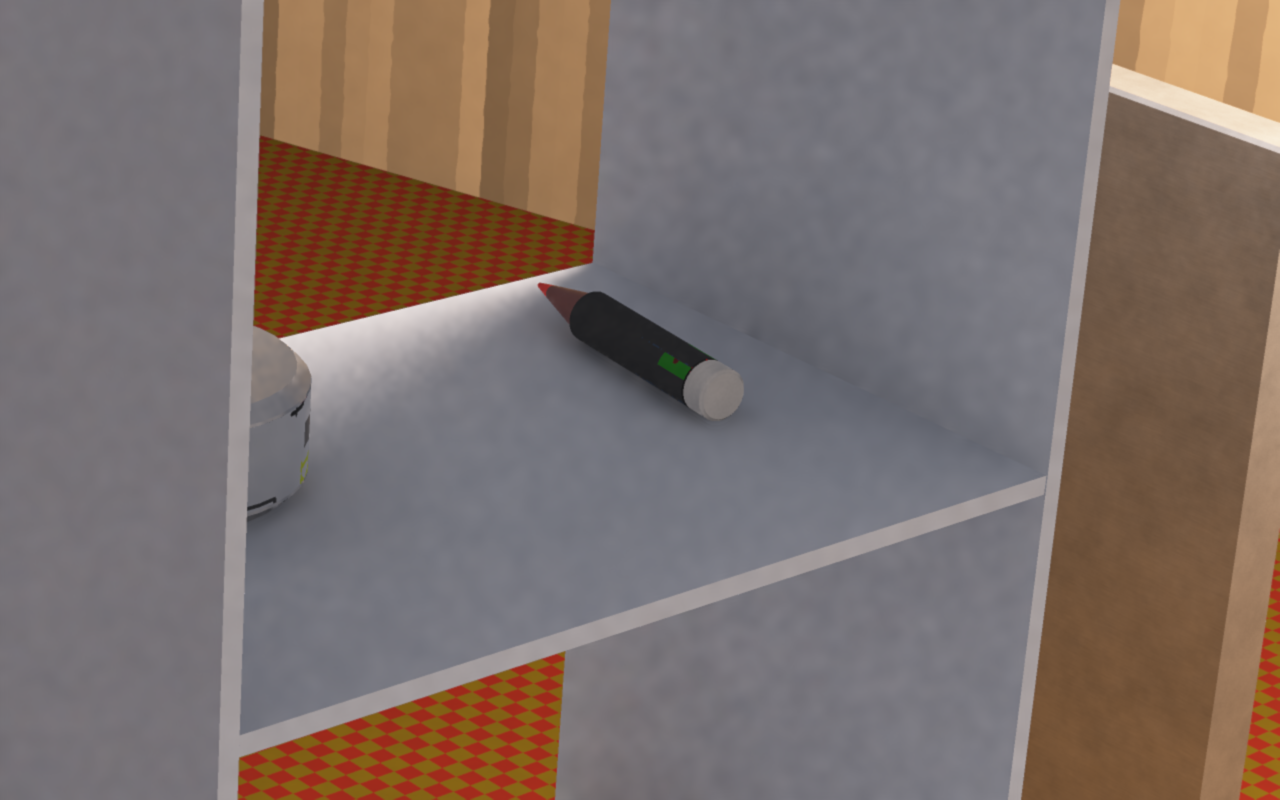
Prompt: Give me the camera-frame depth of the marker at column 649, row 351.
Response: 112cm

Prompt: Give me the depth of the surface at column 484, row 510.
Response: 104cm

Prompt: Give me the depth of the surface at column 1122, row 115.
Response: 326cm

